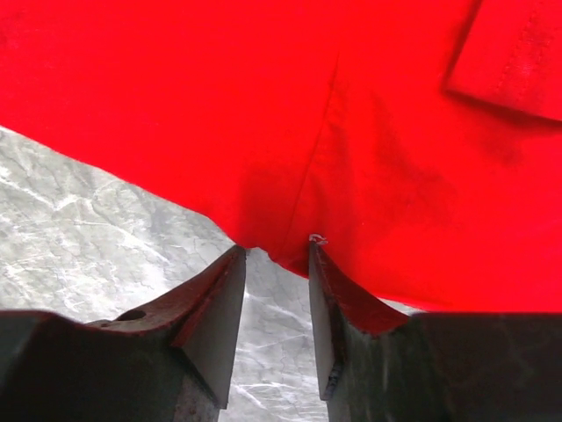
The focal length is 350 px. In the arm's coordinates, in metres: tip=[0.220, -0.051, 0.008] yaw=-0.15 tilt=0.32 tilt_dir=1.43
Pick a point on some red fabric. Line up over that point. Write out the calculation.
Red fabric: pixel (290, 119)
Where the gripper would land: (275, 252)
Error right in the picture ≈ 0.006 m
Error up in the picture ≈ 0.059 m
Picture right, in the arm's axes = (cos(yaw), sin(yaw)) = (cos(-0.15), sin(-0.15)) = (0.989, -0.149)
Picture up, in the arm's axes = (-sin(yaw), cos(yaw)) = (0.149, 0.989)
Move = error right × picture right + error up × picture up = 0.006 × (0.989, -0.149) + 0.059 × (0.149, 0.989) = (0.015, 0.057) m
Target = tip + move = (0.220, -0.051) + (0.015, 0.057) = (0.235, 0.006) m
Distance to move = √(0.015² + 0.057²) = 0.059 m
Lined up to begin with (within 0.02 m)? 0.059 ≥ 0.02, so no
